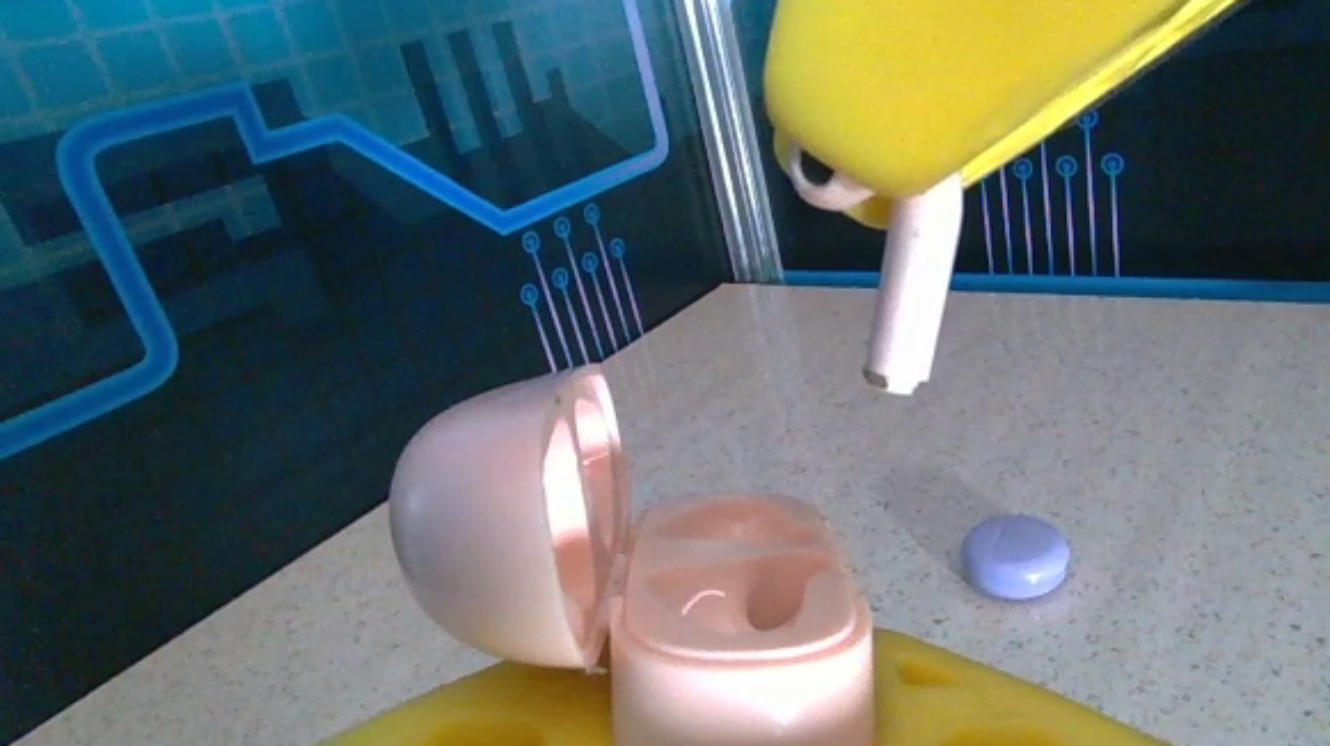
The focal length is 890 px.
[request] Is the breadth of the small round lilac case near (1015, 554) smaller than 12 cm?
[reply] yes
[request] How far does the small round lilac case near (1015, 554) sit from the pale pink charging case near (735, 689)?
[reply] 38.2 cm
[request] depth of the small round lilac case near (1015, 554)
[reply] 41.0 cm
